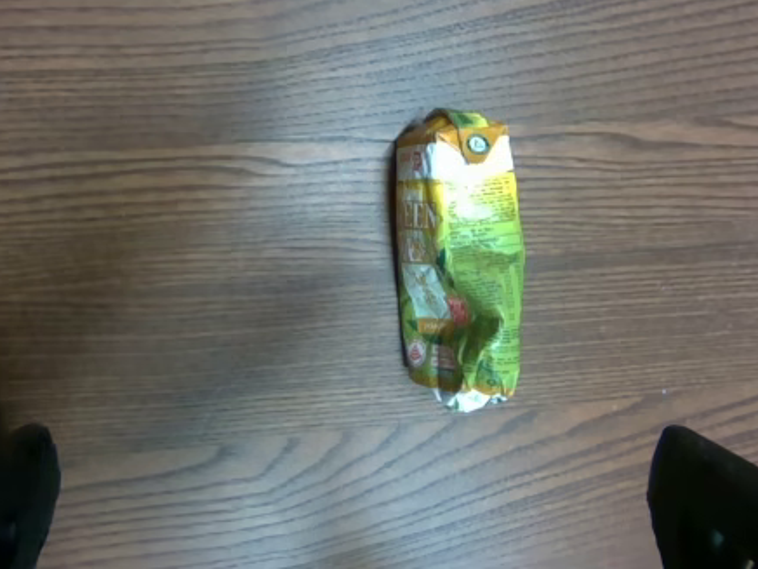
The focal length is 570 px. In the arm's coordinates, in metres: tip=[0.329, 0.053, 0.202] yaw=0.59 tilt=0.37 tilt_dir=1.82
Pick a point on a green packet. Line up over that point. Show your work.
Green packet: at (459, 239)
Going straight down, the gripper lands at: (293, 276)
Gap right in the picture ~ 0.074 m
Gap up in the picture ~ 0.024 m
Picture right, in the arm's axes = (cos(yaw), sin(yaw)) = (cos(0.59), sin(0.59)) = (0.831, 0.556)
Picture up, in the arm's axes = (-sin(yaw), cos(yaw)) = (-0.556, 0.831)
Move = gap right * picture right + gap up * picture up = 0.074 * (0.831, 0.556) + 0.024 * (-0.556, 0.831) = (0.048, 0.061) m
Target = tip + move = (0.329, 0.053) + (0.048, 0.061) = (0.377, 0.114) m
Distance to move = sqrt(0.048**2 + 0.061**2) = 0.078 m
Already lined up (within 0.02 m)? 0.078 >= 0.02, so no
